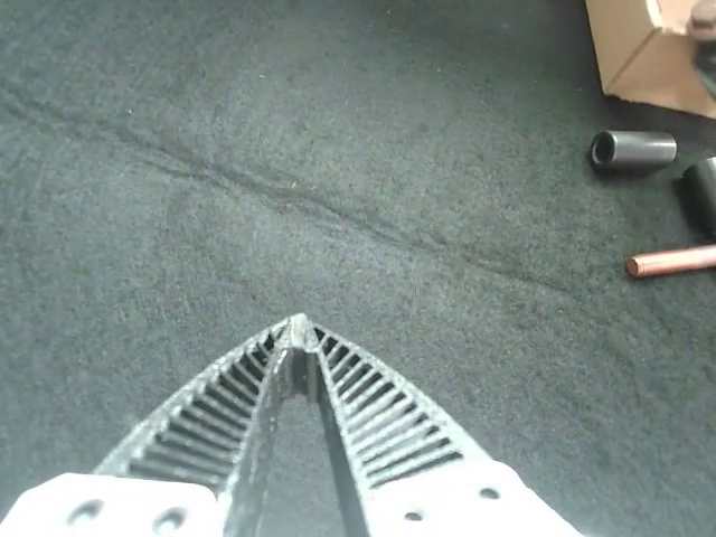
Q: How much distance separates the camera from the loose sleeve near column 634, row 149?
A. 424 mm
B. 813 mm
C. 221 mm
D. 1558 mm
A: C.
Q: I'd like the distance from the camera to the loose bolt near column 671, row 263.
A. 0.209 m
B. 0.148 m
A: A.
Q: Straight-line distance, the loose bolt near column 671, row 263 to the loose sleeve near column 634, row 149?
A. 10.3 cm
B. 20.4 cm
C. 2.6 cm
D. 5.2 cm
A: D.
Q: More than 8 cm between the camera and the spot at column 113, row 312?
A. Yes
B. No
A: A.
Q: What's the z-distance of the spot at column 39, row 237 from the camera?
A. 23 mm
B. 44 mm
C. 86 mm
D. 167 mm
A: D.
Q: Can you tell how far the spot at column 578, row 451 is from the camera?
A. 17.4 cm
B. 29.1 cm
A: A.
